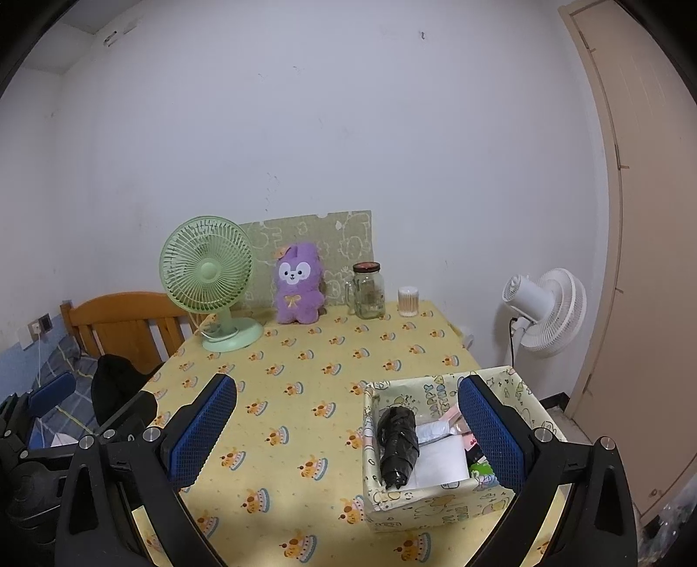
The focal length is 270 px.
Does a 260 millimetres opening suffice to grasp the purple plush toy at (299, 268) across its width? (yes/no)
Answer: yes
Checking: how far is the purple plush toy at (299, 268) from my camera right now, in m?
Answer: approximately 0.712 metres
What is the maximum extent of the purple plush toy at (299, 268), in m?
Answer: approximately 0.224 metres
